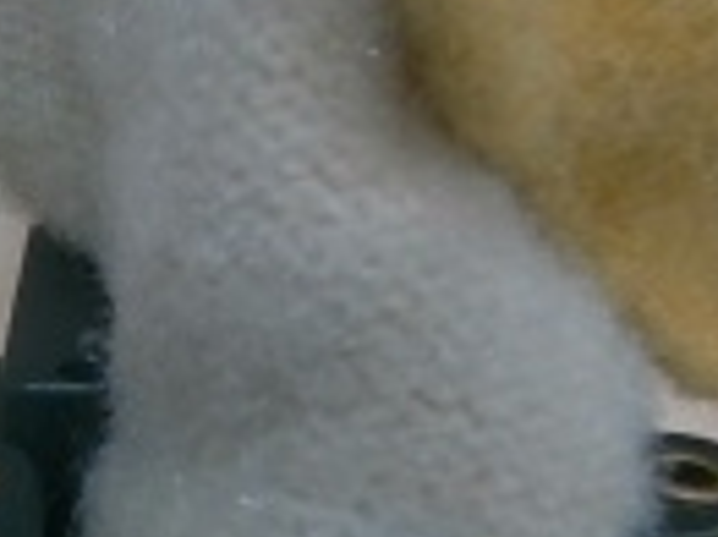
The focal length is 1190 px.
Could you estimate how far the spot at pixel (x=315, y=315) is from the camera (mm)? 68 mm, roughly.
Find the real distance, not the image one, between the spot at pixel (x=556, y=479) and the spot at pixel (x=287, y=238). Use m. It comes to 0.020 m.
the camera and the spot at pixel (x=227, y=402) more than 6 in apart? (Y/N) N
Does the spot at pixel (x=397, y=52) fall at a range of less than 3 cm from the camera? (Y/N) N
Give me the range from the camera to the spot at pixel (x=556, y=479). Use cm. Somewhere near 6.9 cm.
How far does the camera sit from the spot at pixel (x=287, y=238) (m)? Roughly 0.067 m.
